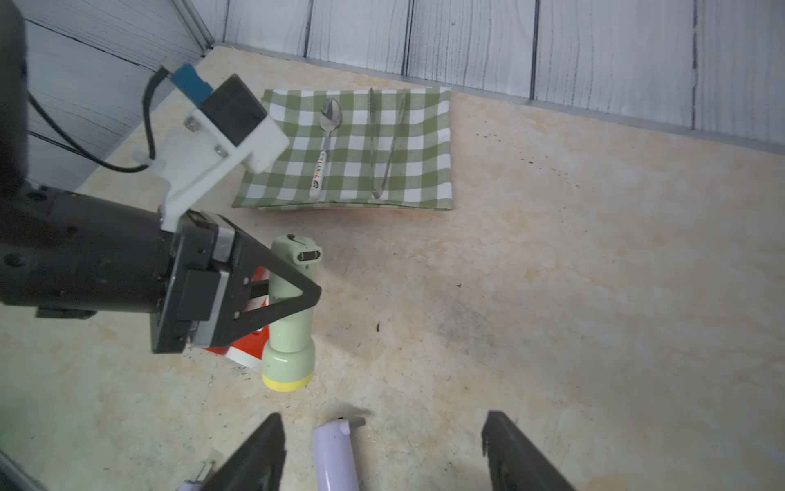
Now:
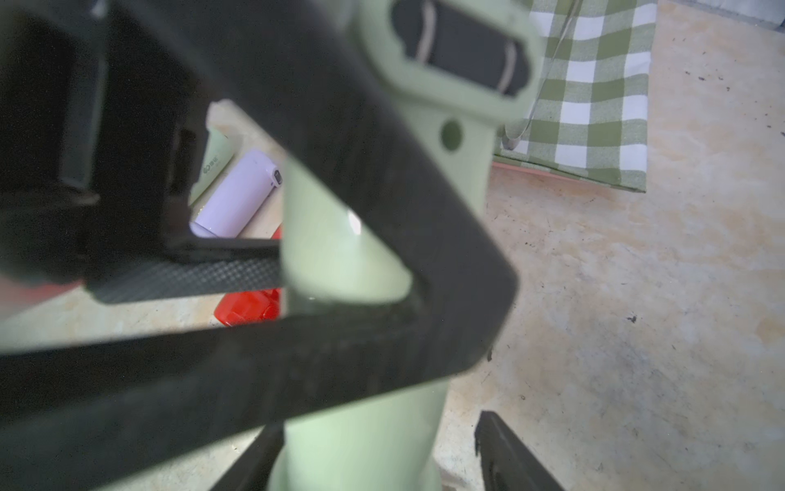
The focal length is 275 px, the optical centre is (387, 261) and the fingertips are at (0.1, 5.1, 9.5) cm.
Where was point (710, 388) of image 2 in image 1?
[504, 315]
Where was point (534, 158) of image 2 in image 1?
[389, 200]
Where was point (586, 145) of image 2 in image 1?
[420, 187]
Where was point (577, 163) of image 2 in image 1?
[415, 199]
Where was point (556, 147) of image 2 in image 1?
[404, 192]
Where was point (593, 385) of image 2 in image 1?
[440, 330]
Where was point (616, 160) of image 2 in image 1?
[435, 194]
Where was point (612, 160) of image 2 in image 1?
[433, 194]
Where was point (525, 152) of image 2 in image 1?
[386, 197]
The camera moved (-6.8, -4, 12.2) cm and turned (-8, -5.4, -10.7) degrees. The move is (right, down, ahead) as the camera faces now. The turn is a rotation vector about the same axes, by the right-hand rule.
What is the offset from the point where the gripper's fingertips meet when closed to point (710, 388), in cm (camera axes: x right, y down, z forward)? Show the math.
Same point in image 1: (504, 315)
Lens distortion: small
Without the rotation = (504, 315) rotated by (8, 5.4, 10.7) degrees = (524, 301)
Disparity in x = 524 − 710 = -186 px
Pixels from centre = 524 − 387 = 137 px
Depth = (focal length × move right − pixels from centre × move ahead) / disparity = (275 × (-6.8) − 137 × 12.2) / (-186) = (-1870 − 1671.4) / (-186) = -3541.4 / (-186) = 19.0 cm
Right of the camera ≈ 22.4 cm
Down from the camera ≈ 8.2 cm
From the fingertips = (right, down, depth) − fingertips = (22.4, 8.2, 19.0) − (0.1, 5.1, 9.5) = (22.3, 3.1, 9.5) cm
Between the fingers? no
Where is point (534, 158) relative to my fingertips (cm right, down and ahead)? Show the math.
Same point in image 1: (389, 200)
Lens distortion: small
Without the rotation = (389, 200) rotated by (8, 5.4, 10.7) degrees = (431, 162)
Disparity in x = 431 − 534 = -103 px
Pixels from centre = 431 − 387 = 44 px
Depth = (focal length × move right − pixels from centre × move ahead) / disparity = (275 × (-6.8) − 44 × 12.2) / (-103) = (-1870 − 536.8) / (-103) = -2406.8 / (-103) = 23.4 cm
Right of the camera ≈ 12.5 cm
Down from the camera ≈ -8.2 cm
From the fingertips = (right, down, depth) − fingertips = (12.5, -8.2, 23.4) − (0.1, 5.1, 9.5) = (12.4, -13.3, 13.9) cm
Between the fingers? no
